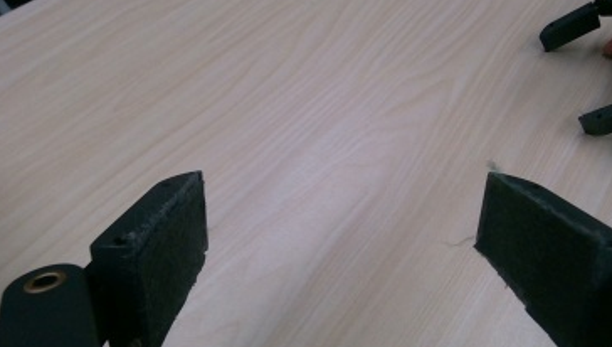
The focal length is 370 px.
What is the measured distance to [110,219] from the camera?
0.773 ft

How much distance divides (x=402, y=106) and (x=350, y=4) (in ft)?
0.435

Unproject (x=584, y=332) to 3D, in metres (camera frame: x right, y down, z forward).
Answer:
(0.052, 0.030, 0.067)

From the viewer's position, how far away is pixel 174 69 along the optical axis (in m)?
0.304

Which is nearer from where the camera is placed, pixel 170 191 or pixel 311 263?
pixel 170 191

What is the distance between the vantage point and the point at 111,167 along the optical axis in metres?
0.256

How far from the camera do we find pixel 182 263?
8.4 cm

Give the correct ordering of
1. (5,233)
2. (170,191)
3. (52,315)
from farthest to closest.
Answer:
(5,233) > (170,191) > (52,315)

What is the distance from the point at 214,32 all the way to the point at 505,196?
304 millimetres

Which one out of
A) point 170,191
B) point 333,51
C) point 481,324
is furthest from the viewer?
point 333,51

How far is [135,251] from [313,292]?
0.160m

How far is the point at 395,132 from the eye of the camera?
0.268 metres

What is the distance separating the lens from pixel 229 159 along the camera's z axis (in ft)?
0.846

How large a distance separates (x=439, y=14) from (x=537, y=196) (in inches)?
12.20

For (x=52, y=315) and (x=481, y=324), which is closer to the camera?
(x=52, y=315)

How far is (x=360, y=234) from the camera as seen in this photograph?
228 millimetres

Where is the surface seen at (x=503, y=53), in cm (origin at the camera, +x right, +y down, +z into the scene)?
(17.1, -10.4, 31.0)

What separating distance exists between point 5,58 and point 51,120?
94 millimetres

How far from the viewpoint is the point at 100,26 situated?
33.5 centimetres

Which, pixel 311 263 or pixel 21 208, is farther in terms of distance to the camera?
pixel 21 208

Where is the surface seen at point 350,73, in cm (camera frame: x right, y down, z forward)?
(3.7, -8.2, 29.9)

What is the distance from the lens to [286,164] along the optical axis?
25.5cm

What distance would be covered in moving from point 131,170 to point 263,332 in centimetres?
14.2
